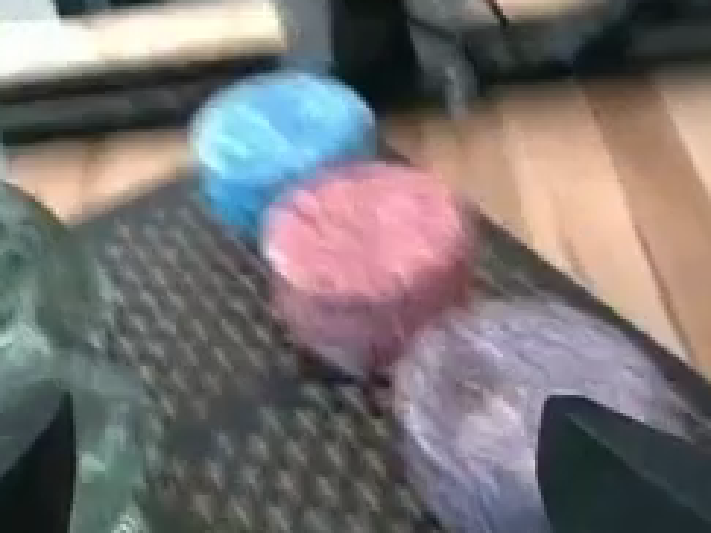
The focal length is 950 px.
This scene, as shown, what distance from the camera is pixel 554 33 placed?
64.6cm

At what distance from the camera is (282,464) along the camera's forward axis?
0.872 ft

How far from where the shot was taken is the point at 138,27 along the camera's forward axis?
753mm

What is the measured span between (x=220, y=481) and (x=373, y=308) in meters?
0.064

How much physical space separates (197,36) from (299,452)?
52.4cm

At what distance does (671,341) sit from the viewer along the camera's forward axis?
47.1cm

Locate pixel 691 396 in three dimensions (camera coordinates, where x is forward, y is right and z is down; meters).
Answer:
(0.273, 0.091, 0.036)

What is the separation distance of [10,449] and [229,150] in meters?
0.241

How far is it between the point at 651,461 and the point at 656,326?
1.334ft

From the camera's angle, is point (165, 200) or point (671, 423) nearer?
point (671, 423)

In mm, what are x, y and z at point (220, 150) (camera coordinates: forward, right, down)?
(322, -47, -39)

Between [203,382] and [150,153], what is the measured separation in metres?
0.366

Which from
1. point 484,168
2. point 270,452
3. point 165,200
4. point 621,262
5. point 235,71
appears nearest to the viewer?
point 270,452

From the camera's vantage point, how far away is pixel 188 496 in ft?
0.851

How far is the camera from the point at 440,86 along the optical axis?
632mm

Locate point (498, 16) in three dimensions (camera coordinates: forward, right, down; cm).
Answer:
(66.4, 9.4, -16.9)

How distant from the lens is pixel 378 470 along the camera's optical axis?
262mm

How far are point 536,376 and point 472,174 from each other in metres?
0.353

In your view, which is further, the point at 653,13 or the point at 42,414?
the point at 653,13

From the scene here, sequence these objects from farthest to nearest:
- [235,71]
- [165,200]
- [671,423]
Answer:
1. [235,71]
2. [165,200]
3. [671,423]

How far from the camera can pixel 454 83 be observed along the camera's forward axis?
623 mm

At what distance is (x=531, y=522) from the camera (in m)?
0.223
